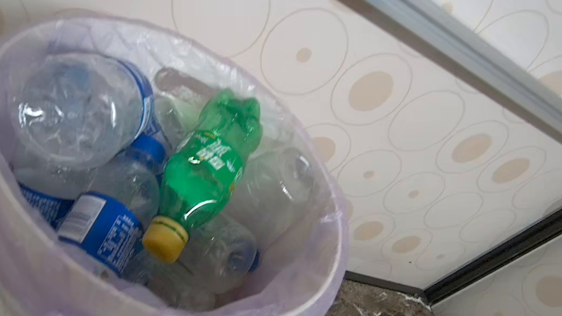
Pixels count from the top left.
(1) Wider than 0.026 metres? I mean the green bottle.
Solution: yes
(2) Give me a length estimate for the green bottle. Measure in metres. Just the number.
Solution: 0.149
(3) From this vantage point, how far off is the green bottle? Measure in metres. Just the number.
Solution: 0.284
